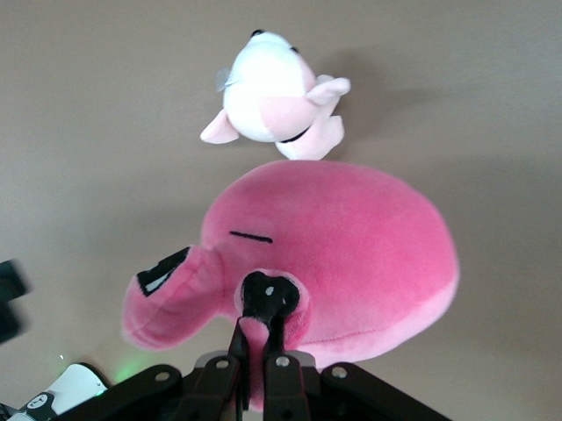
**Question:** Next: the surface at (432,108) or the pink toy seen at (351,246), which is closer to the camera?
**Answer:** The pink toy seen at (351,246).

**Question:** Which lies at the greater depth: the surface at (238,164) or the surface at (469,231)?
**Answer:** The surface at (238,164).

**Question:** Depth-wise, the surface at (243,396) or the surface at (317,242): which comes first?
**Answer:** The surface at (243,396).

**Question:** So how far away from us is the surface at (273,310) in this picture?
**Answer:** 0.152 m.

